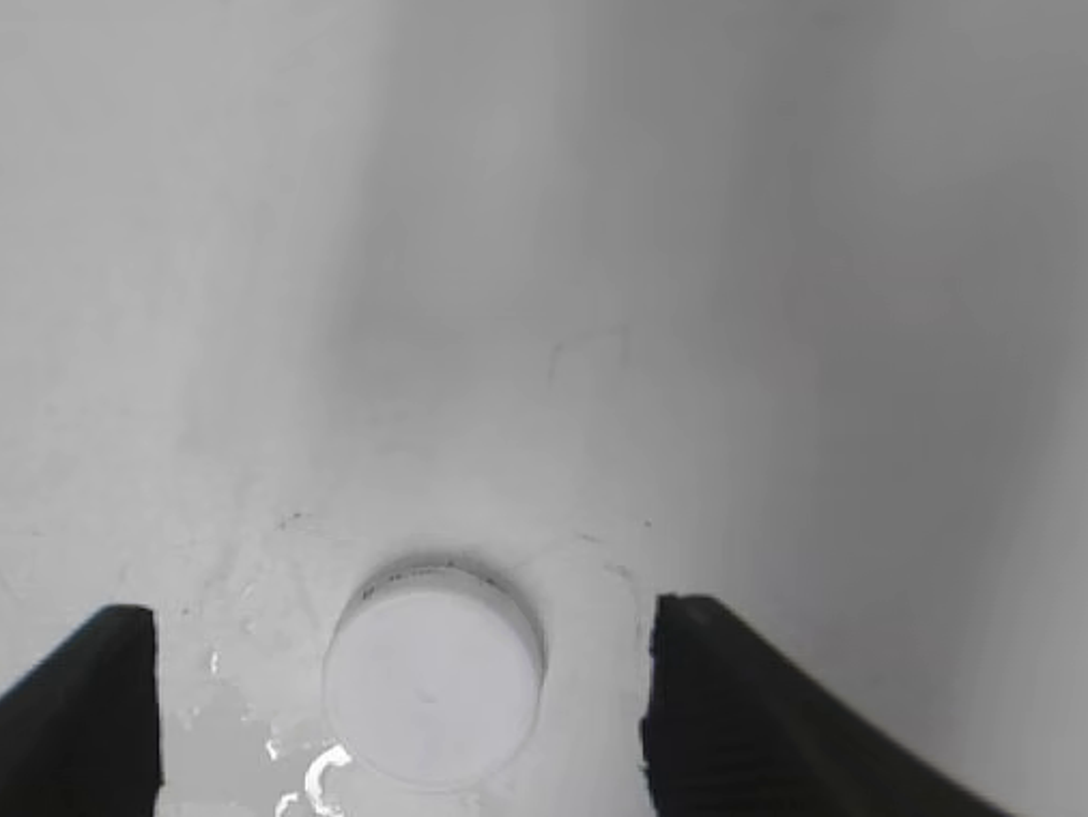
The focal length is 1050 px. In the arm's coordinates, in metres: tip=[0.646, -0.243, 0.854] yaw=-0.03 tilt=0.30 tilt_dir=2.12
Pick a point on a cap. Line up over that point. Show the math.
Cap: pixel (433, 682)
Spot straight below the gripper: (463, 529)
Error right in the image ≈ -0.003 m
Error up in the image ≈ -0.022 m
Image right, in the arm's axes = (cos(yaw), sin(yaw)) = (cos(-0.03), sin(-0.03)) = (1.000, -0.030)
Image up, in the arm's axes = (-sin(yaw), cos(yaw)) = (0.030, 1.000)
Move = error right × image right + error up × image up = -0.003 × (1.000, -0.030) + (-0.022) × (0.030, 1.000) = (-0.004, -0.022) m
Target = tip + move = (0.646, -0.243) + (-0.004, -0.022) = (0.642, -0.265) m
Length of the move = √((-0.004)² + (-0.022)²) = 0.022 m
Lined up to begin with (within 0.02 m)? 0.022 ≥ 0.02, so no
